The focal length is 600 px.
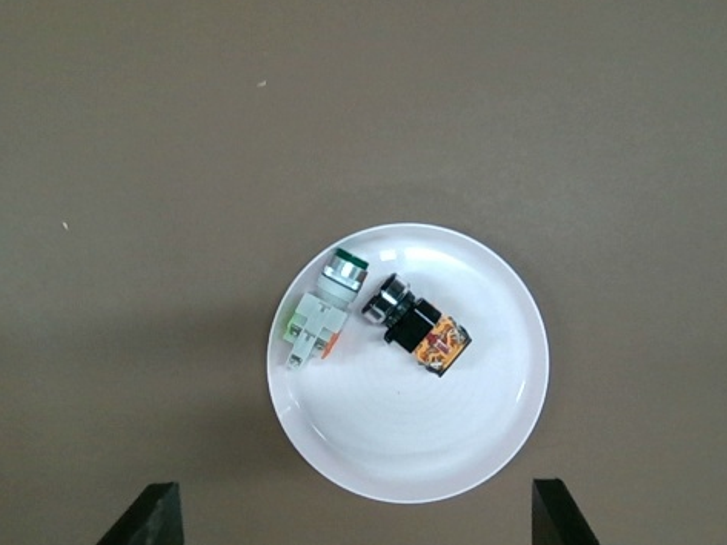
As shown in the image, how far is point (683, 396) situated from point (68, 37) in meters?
0.485

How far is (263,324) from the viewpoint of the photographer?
410mm

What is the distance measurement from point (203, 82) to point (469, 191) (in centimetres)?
19.4

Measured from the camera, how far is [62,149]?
415 millimetres

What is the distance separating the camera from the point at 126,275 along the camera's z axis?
0.415 metres

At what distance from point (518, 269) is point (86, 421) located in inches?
12.40

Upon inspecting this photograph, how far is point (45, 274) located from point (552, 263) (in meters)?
0.347

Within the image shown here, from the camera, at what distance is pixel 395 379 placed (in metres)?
0.404

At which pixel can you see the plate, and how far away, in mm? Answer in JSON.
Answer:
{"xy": [408, 442], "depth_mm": 404}

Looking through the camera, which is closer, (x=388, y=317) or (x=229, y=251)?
(x=388, y=317)

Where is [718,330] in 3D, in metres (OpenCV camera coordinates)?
(0.241, 0.040, 0.388)

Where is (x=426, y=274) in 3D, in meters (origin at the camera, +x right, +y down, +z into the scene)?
(0.043, 0.001, 0.398)

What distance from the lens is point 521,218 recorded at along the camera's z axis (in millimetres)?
396

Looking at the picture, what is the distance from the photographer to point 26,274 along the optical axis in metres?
0.419

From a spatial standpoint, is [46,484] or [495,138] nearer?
[495,138]

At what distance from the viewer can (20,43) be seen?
416 millimetres

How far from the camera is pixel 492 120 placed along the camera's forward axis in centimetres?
39.5

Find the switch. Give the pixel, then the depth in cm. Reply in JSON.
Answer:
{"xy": [420, 329], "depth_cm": 37.3}
